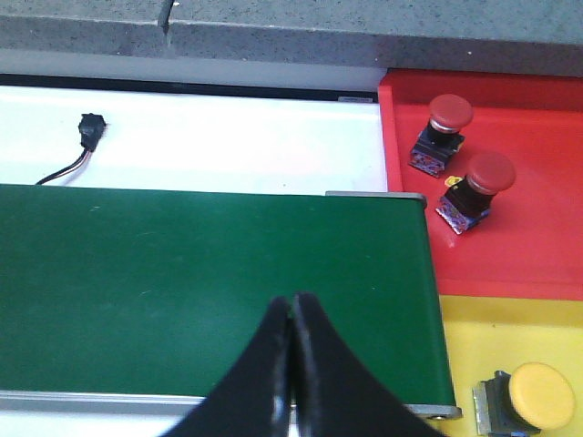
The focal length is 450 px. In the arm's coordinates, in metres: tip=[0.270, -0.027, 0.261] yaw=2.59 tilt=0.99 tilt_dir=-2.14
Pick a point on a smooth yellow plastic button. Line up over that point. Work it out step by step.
Smooth yellow plastic button: pixel (541, 393)
Where the gripper would land: below the image
Gap right in the image: about 0.146 m
Gap up in the image: about 0.025 m
Image right, in the arm's axes = (cos(yaw), sin(yaw)) = (cos(2.59), sin(2.59)) = (-0.852, 0.524)
Image up, in the arm's axes = (-sin(yaw), cos(yaw)) = (-0.524, -0.852)
Move = gap right * image right + gap up * image up = 0.146 * (-0.852, 0.524) + 0.025 * (-0.524, -0.852) = (-0.137, 0.055) m
Goal = tip + move = (0.270, -0.027) + (-0.137, 0.055) = (0.133, 0.028) m
Distance to move = sqrt((-0.137)^2 + 0.055^2) = 0.148 m
Lined up before the move (within 0.02 m)? 0.148 >= 0.02, so no
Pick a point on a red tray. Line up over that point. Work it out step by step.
Red tray: pixel (523, 252)
Where the gripper would land: below the image
Gap right in the image: about 0.204 m
Gap up in the image: about 0.159 m
Image right, in the arm's axes = (cos(yaw), sin(yaw)) = (cos(2.59), sin(2.59)) = (-0.852, 0.524)
Image up, in the arm's axes = (-sin(yaw), cos(yaw)) = (-0.524, -0.852)
Move = gap right * image right + gap up * image up = 0.204 * (-0.852, 0.524) + 0.159 * (-0.524, -0.852) = (-0.257, -0.029) m
Goal = tip + move = (0.270, -0.027) + (-0.257, -0.029) = (0.013, -0.056) m
Distance to move = sqrt((-0.257)^2 + (-0.029)^2) = 0.259 m
Lined up before the move (within 0.02 m)? 0.259 >= 0.02, so no
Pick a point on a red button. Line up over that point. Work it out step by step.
Red button: pixel (452, 111)
Where the gripper would land: below the image
Gap right in the image: about 0.137 m
Gap up in the image: about 0.250 m
Image right, in the arm's axes = (cos(yaw), sin(yaw)) = (cos(2.59), sin(2.59)) = (-0.852, 0.524)
Image up, in the arm's axes = (-sin(yaw), cos(yaw)) = (-0.524, -0.852)
Move = gap right * image right + gap up * image up = 0.137 * (-0.852, 0.524) + 0.250 * (-0.524, -0.852) = (-0.248, -0.141) m
Goal = tip + move = (0.270, -0.027) + (-0.248, -0.141) = (0.022, -0.168) m
Distance to move = sqrt((-0.248)^2 + (-0.141)^2) = 0.285 m
Lined up before the move (within 0.02 m)? 0.285 >= 0.02, so no
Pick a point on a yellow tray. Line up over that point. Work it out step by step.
Yellow tray: pixel (493, 332)
Where the gripper would land: below the image
Gap right in the image: about 0.161 m
Gap up in the image: about 0.088 m
Image right, in the arm's axes = (cos(yaw), sin(yaw)) = (cos(2.59), sin(2.59)) = (-0.852, 0.524)
Image up, in the arm's axes = (-sin(yaw), cos(yaw)) = (-0.524, -0.852)
Move = gap right * image right + gap up * image up = 0.161 * (-0.852, 0.524) + 0.088 * (-0.524, -0.852) = (-0.183, 0.009) m
Goal = tip + move = (0.270, -0.027) + (-0.183, 0.009) = (0.087, -0.018) m
Distance to move = sqrt((-0.183)^2 + 0.009^2) = 0.183 m
Lined up before the move (within 0.02 m)? 0.183 >= 0.02, so no
